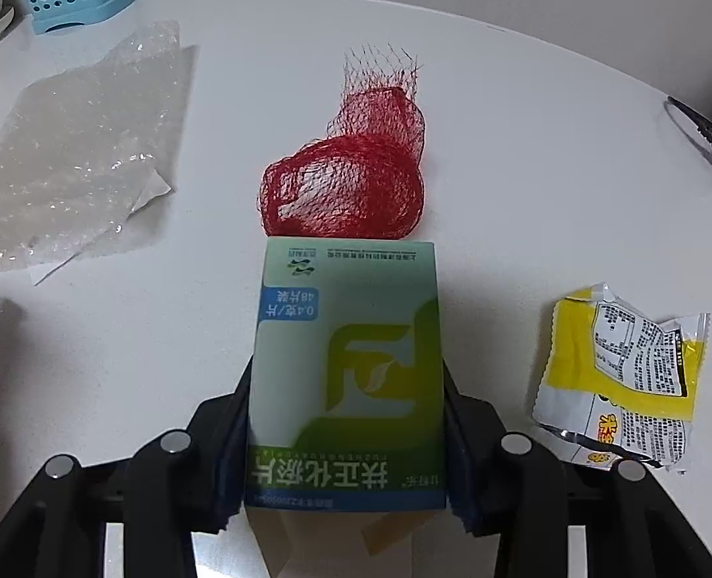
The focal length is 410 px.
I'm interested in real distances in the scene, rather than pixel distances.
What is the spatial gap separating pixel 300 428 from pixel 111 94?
0.29 meters

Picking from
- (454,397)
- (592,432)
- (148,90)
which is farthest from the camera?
(148,90)

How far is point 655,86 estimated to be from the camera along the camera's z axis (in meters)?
0.33

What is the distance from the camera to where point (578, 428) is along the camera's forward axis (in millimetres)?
141

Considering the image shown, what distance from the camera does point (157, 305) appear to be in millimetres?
174

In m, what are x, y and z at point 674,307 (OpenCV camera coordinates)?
(0.196, 0.014, 0.191)

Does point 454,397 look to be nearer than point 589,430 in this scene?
Yes

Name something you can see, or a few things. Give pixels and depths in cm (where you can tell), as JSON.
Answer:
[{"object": "yellow snack wrapper", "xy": [623, 384], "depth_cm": 15.2}, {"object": "red mesh net", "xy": [347, 187]}, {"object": "table", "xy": [537, 102], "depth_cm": 27.5}, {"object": "green-and-white box", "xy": [348, 377], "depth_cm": 9.5}]

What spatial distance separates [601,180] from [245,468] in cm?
27.4

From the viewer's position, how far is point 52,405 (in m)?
0.14

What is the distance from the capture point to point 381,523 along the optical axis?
87 millimetres

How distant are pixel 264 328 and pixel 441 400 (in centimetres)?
4.7

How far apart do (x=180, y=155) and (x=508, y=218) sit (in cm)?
19.6

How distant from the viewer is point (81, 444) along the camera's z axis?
0.454 ft

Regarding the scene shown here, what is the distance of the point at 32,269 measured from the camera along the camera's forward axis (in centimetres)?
17.5

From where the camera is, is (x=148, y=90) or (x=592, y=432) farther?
(x=148, y=90)

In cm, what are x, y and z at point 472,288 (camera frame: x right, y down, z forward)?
(5.6, 0.0, 18.9)

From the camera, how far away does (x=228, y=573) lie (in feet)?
0.40
